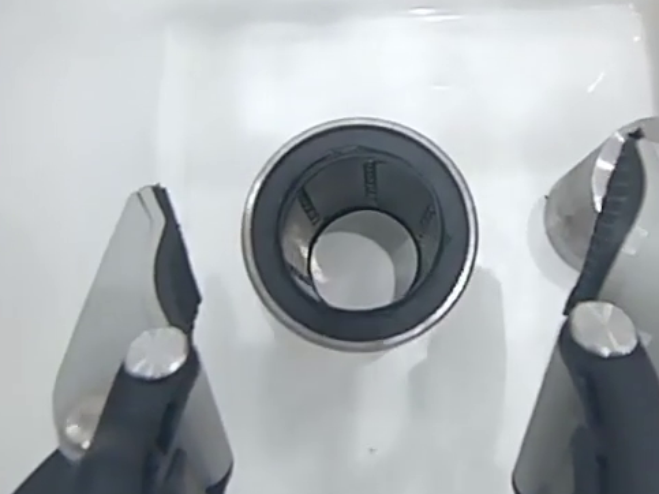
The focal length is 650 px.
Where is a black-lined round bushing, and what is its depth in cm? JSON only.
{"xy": [351, 165], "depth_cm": 15.2}
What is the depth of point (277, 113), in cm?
21.8
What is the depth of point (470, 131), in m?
0.218
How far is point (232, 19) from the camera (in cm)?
22.4
